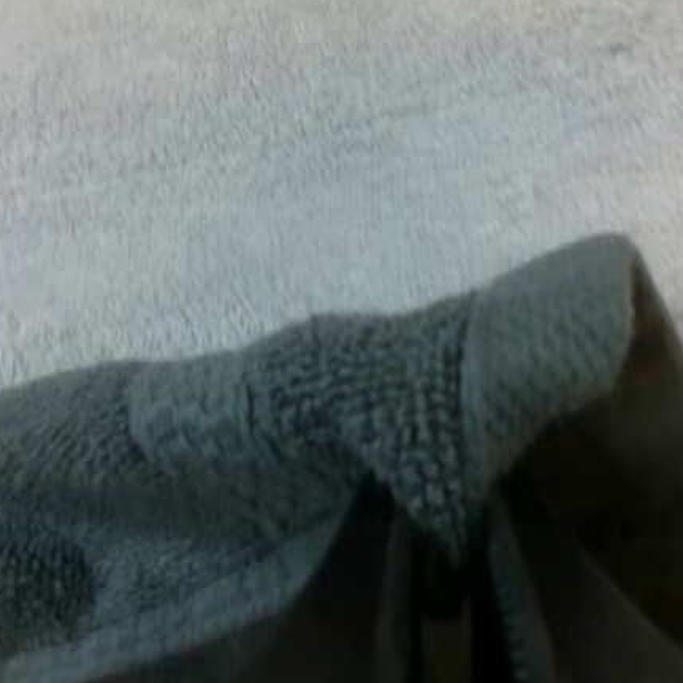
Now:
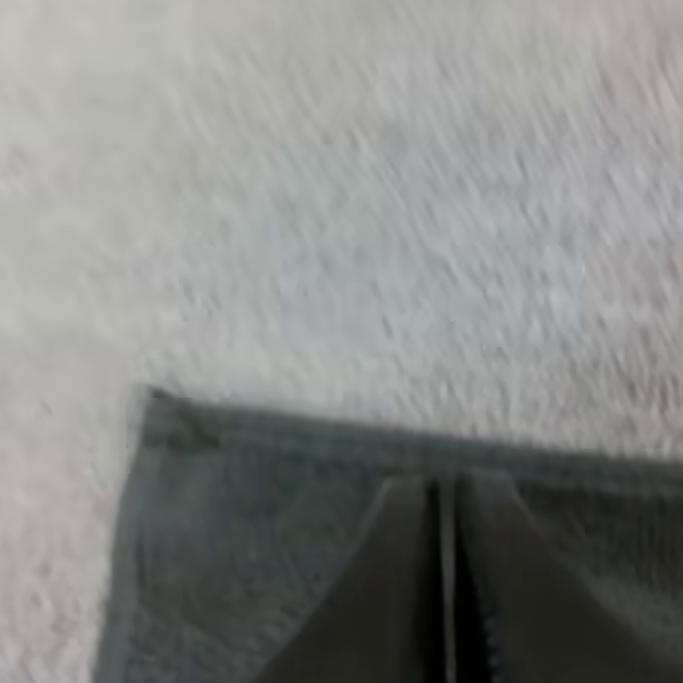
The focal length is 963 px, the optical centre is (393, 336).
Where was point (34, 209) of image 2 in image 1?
out of view
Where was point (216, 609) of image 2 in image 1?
out of view
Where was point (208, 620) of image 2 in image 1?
out of view
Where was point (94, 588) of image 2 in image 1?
out of view
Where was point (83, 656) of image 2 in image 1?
out of view
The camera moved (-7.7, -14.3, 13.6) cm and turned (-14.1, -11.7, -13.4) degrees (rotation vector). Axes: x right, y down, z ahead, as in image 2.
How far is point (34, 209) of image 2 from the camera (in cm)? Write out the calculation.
Match in image 1: out of view, so can't triangulate
Depth: about 24.2 cm
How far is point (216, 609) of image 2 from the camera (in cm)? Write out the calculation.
Match in image 1: out of view, so can't triangulate
Depth: about 20.8 cm
